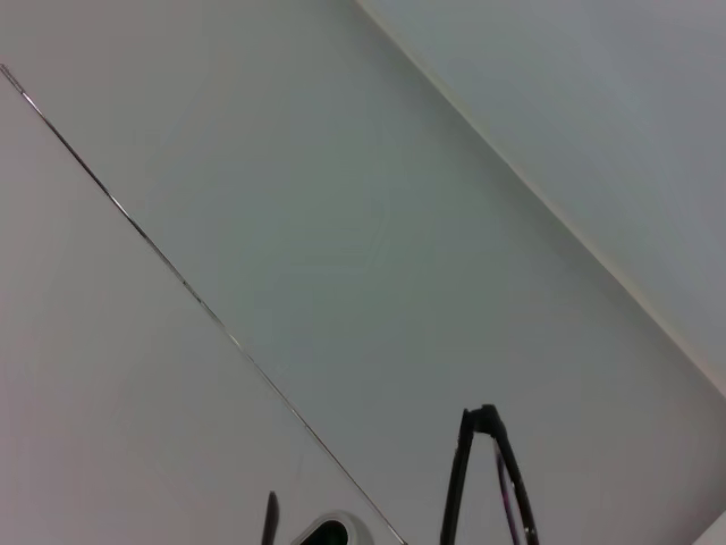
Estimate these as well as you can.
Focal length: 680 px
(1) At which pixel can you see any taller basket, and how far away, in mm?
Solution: I'd need a view that shows the taller basket, and this one doesn't.
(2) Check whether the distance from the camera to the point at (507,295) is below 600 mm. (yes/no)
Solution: No
